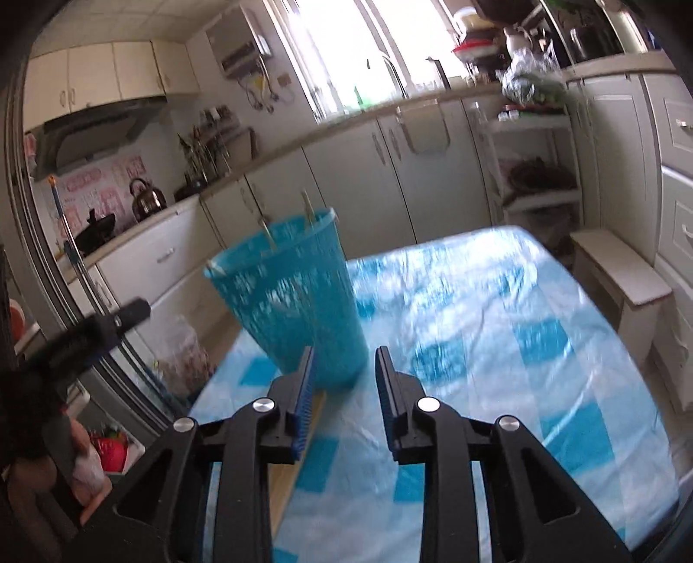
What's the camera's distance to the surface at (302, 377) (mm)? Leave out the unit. 96
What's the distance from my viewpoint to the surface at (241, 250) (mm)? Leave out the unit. 281
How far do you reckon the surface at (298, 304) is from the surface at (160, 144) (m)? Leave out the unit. 2.288
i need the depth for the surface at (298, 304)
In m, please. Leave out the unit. 0.207
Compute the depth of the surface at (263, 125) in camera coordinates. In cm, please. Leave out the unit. 152.9
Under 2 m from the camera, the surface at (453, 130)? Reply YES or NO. YES
